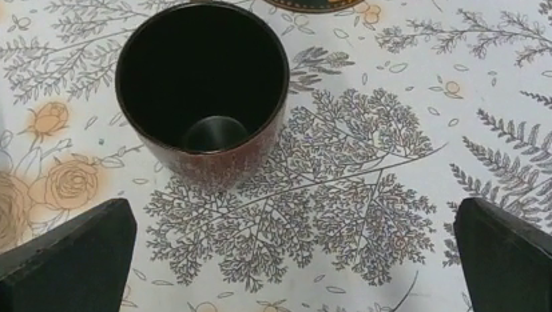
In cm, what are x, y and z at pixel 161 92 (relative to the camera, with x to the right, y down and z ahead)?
(-5.2, -2.9, 26.3)

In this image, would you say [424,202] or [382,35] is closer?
[424,202]

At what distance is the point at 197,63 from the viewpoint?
0.263 m

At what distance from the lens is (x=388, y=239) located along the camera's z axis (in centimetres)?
28.9

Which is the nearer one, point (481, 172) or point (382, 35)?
point (481, 172)

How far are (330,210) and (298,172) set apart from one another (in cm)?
2.6

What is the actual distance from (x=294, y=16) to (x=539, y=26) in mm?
146

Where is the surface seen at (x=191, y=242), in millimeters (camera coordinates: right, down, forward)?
(-41, 42, 287)

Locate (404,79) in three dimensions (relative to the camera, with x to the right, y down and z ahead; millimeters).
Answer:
(72, -43, 322)

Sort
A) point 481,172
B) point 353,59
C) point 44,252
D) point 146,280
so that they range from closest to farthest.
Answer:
point 44,252, point 146,280, point 481,172, point 353,59

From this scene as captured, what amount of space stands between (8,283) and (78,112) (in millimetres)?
233

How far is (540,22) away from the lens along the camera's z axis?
1.105 ft

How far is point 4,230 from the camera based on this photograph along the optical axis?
288 millimetres

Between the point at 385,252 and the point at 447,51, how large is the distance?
0.124m

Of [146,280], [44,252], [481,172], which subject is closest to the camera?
[44,252]

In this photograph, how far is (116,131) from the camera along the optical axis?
308 mm

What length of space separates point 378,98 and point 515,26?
0.098 metres

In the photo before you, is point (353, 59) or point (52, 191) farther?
point (353, 59)

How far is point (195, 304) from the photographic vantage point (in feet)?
0.907

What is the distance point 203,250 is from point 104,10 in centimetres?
15.3

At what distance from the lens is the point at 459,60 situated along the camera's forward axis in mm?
326

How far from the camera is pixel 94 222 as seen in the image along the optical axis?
12.6 cm

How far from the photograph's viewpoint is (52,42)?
327 mm
